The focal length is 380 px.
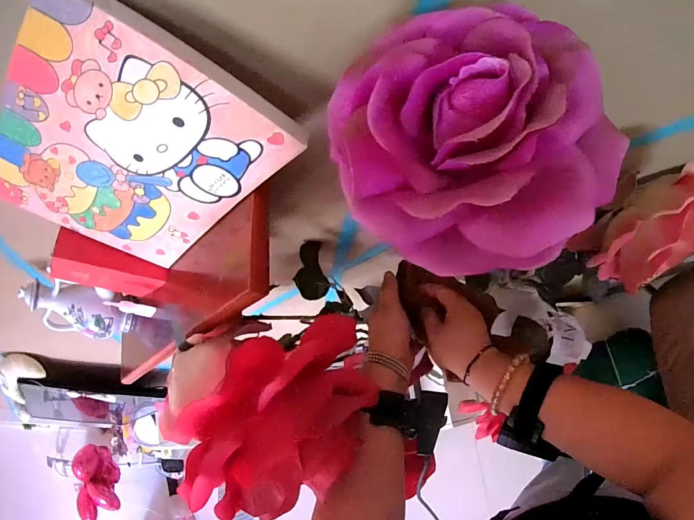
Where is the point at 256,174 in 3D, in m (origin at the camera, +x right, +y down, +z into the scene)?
(-0.089, -0.083, 0.357)

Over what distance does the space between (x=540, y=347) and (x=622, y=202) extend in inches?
9.11

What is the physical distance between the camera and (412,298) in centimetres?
44.1

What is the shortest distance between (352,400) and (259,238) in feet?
0.587

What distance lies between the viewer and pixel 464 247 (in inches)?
9.49

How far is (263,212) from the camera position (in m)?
0.370

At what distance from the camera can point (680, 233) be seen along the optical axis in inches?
10.88

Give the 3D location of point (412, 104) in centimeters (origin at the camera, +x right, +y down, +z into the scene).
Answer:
(3.5, -9.5, 21.5)

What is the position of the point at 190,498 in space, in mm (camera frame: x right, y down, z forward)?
(-119, 154, 212)

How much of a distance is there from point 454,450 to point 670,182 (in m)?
1.260

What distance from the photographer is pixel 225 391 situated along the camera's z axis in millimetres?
220

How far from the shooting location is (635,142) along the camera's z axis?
0.393 metres

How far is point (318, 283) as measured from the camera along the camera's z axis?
1.903 ft

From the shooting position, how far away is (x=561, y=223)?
200 millimetres

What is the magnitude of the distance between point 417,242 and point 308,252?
381 millimetres

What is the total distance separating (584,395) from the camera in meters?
0.252
